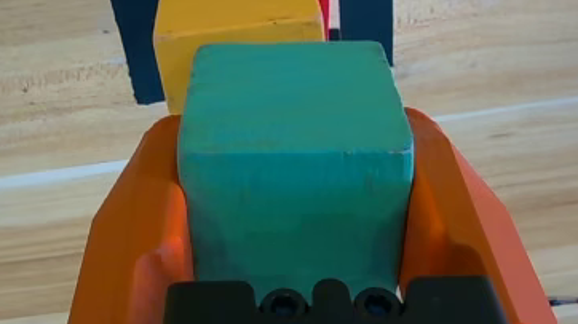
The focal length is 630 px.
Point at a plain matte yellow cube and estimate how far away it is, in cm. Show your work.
Position in the image: (262, 0)
Edges: (155, 48), (319, 7)
Size in pixels = sqrt((319 - 155)^2 + (48 - 7)^2) = 169 px
Actual size: about 4.0 cm
Depth = focal length * actual size / size in pixels = 630 * 4.0 / 169 = 14.9 cm
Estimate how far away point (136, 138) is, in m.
0.26
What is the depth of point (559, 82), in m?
0.26
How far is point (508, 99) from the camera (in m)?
0.26
